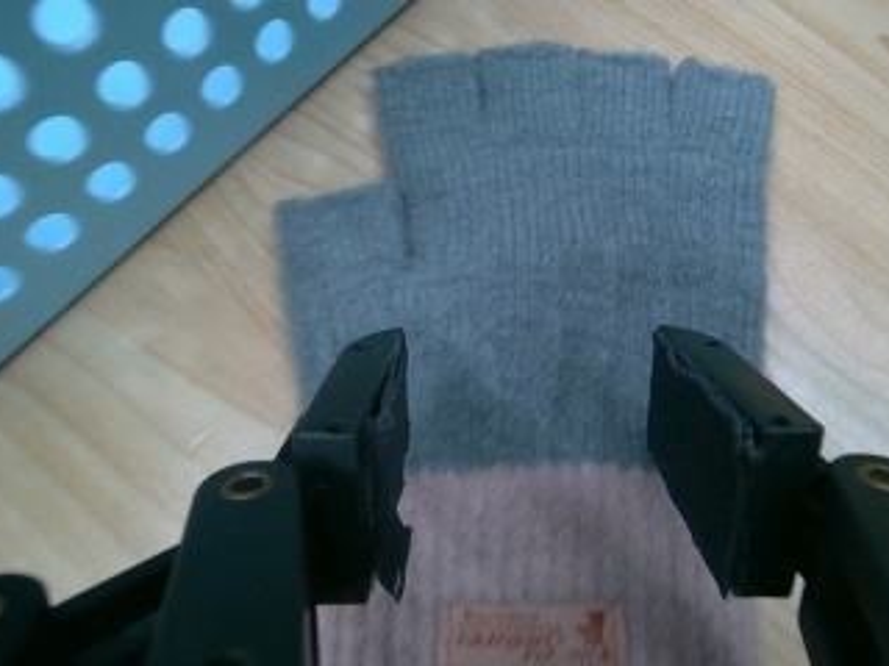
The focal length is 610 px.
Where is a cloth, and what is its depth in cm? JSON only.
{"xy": [557, 228], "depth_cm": 13.8}
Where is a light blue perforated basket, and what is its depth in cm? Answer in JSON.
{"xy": [76, 104], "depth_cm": 10.4}
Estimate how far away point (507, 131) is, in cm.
14.6
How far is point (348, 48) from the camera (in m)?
0.15
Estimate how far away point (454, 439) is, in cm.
12.6
